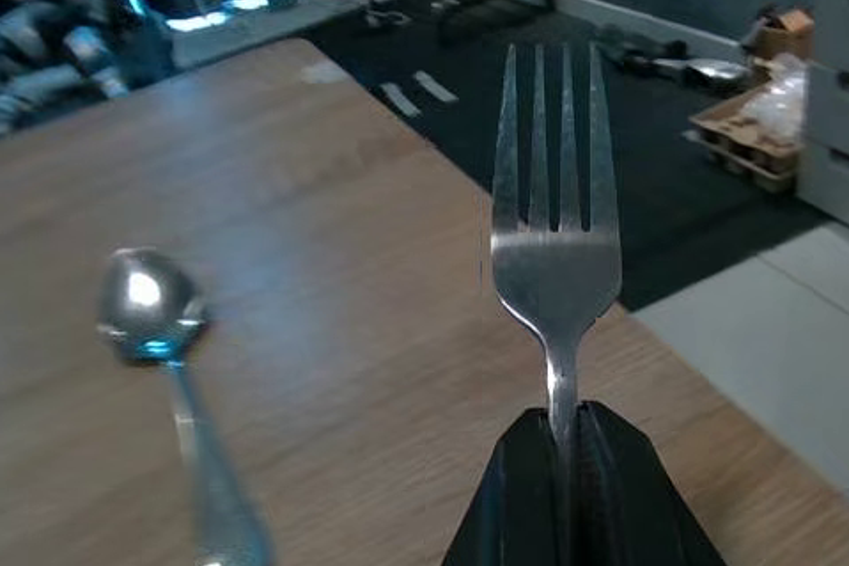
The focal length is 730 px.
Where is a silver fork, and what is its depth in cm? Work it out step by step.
Location: (555, 275)
Edge pixels: (493, 265), (619, 265)
Span in pixels = 619 − 493 = 126 px
True span ≈ 2.2 cm
Depth = focal length × true span / span in pixels = 730 × 2.2 / 126 = 12.7 cm
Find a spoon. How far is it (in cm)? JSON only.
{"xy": [153, 309], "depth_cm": 28.4}
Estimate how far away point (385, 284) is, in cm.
28.7
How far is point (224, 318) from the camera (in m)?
0.29
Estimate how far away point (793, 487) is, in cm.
18.4
